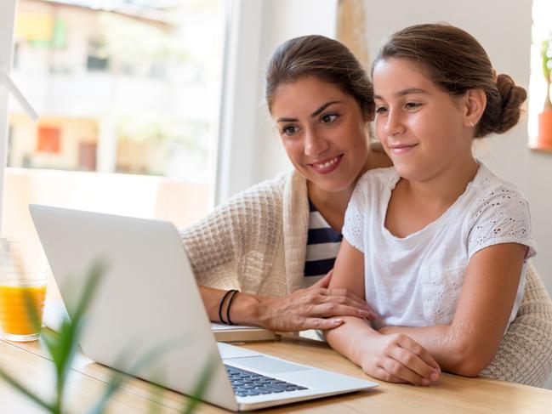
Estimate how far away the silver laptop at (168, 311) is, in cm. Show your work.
Opposite edges: (29, 207), (375, 385)
Physical span ≈ 43.0 cm
Span in the image = √((375 - 29)² + (385 - 207)²) = 389 px
Focal length ≈ 740 px
Depth = focal length · physical span / span in the image = 740 · 43.0 / 389 = 81.8 cm
